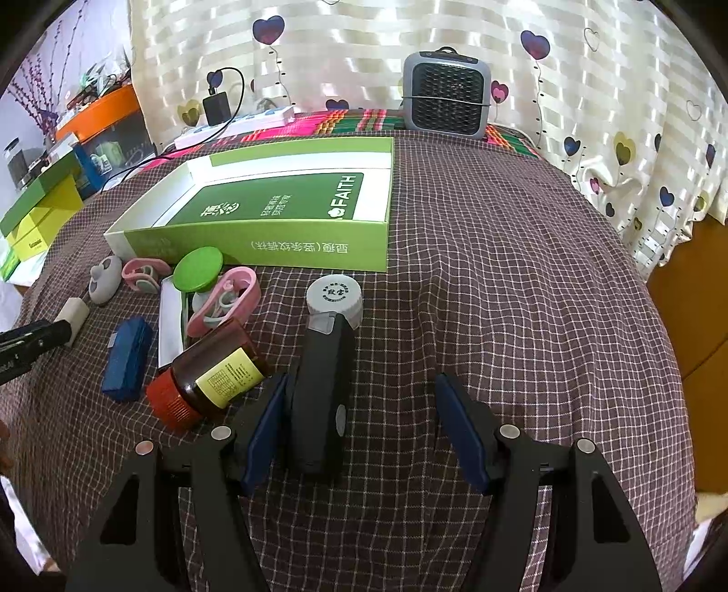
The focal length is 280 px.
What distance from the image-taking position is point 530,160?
300 millimetres

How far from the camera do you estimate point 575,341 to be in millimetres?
124

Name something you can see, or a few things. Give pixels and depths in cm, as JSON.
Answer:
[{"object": "green lid", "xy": [198, 269], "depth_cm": 13.3}, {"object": "blue block", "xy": [128, 358], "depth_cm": 11.3}, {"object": "white-capped bottle", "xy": [335, 296], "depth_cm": 12.9}, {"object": "open green box", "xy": [296, 248], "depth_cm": 15.3}, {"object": "grey fan heater", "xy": [448, 96], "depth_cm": 27.0}, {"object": "brown bottle", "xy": [205, 378], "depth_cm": 9.5}]

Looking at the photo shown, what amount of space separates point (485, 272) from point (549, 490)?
0.129 m

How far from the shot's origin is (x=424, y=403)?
0.370 ft

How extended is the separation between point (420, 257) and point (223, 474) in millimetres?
149

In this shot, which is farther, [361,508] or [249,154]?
[249,154]

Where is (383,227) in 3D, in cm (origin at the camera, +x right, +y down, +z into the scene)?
(1.0, -3.9, 13.6)

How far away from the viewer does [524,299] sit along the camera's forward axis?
145 mm

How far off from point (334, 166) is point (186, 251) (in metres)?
0.160

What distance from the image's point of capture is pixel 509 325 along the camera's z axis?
134mm

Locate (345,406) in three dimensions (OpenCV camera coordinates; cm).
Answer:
(-0.7, 4.1, 10.8)

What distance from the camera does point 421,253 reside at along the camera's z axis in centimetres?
16.6

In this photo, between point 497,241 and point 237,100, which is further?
point 237,100

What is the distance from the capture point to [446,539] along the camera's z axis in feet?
0.248

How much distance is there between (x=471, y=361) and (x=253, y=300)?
0.116 meters

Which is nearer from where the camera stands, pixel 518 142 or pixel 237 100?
pixel 518 142

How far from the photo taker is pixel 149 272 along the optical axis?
16.6 cm
